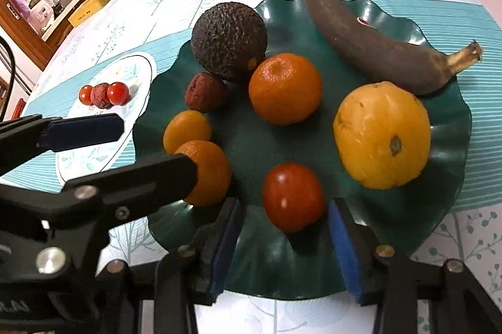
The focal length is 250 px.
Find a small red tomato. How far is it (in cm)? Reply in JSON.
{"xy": [294, 196], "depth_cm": 11.8}
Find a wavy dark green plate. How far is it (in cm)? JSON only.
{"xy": [449, 144], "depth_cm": 12.0}
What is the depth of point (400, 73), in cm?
13.5
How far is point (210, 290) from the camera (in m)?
0.07
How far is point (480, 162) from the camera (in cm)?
12.8
